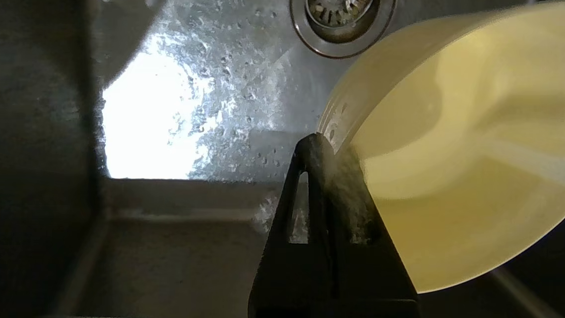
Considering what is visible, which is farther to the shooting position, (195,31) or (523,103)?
(195,31)

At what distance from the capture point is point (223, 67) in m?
0.342

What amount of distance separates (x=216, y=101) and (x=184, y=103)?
33 millimetres

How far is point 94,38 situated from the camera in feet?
0.971

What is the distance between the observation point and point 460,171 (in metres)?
0.180

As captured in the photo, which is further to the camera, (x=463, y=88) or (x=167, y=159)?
(x=167, y=159)

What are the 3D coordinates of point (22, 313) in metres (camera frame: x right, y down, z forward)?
(-0.181, 0.108, 0.224)

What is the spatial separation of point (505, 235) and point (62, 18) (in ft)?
1.095

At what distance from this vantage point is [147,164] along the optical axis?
14.31 inches

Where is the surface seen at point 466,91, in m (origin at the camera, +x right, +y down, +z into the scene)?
(0.095, -0.035, 0.163)

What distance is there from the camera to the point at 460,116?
0.171 metres

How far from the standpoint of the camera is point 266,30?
13.21 inches

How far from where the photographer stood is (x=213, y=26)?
0.321 meters

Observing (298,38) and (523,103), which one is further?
(298,38)

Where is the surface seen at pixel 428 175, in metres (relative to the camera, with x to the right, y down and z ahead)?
(0.084, 0.010, 0.184)

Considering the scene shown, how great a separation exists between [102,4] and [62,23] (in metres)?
0.051

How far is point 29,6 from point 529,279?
1.745 feet

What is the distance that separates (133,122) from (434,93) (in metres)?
0.294

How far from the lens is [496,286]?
15.47 inches

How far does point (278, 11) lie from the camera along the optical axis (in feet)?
1.082
